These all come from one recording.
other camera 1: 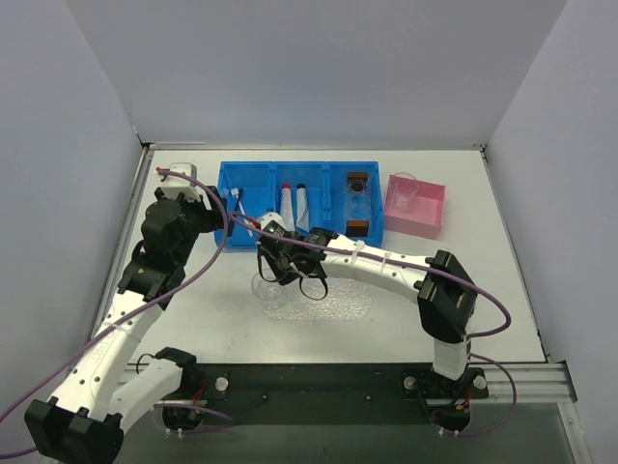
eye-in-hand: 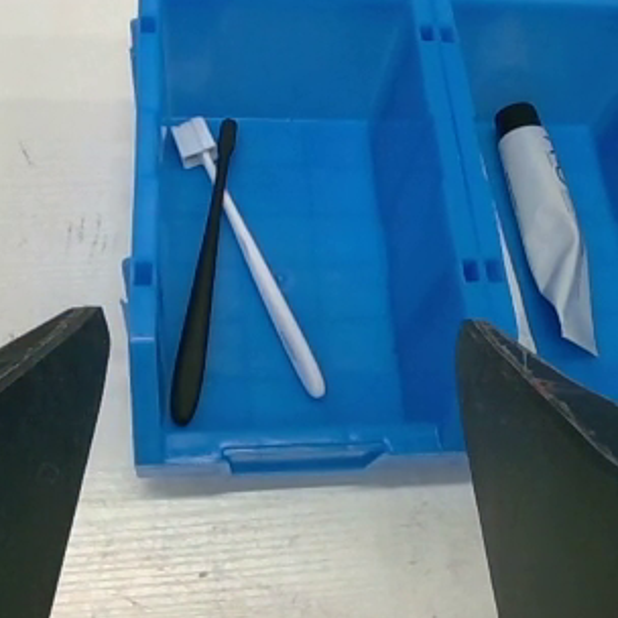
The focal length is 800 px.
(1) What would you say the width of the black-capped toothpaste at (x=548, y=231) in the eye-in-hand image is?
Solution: approx. 3.3 centimeters
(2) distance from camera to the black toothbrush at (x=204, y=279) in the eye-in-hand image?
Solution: approx. 42.8 centimeters
